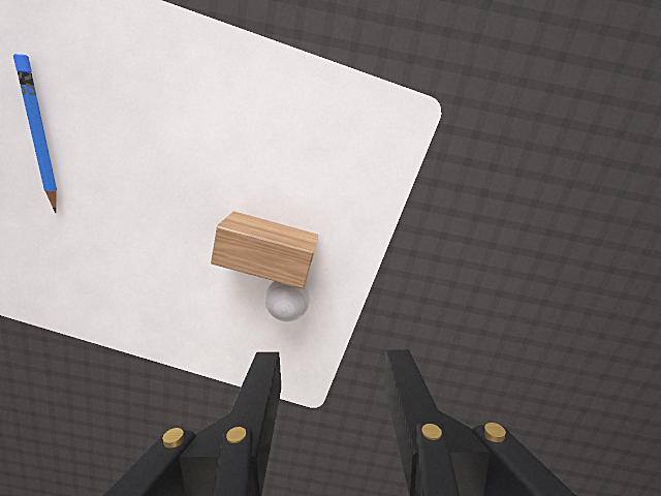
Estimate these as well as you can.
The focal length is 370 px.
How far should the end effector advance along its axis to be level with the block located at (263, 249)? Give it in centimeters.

16.4 cm or so.

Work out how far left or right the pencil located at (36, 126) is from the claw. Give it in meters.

0.237 m left.

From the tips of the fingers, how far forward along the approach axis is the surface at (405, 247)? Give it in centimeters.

Approximately 20.4 cm.

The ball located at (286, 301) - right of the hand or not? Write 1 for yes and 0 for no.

0

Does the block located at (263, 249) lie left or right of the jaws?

Left, that's it.

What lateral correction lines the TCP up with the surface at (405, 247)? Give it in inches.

It comes to 2.6 in right.

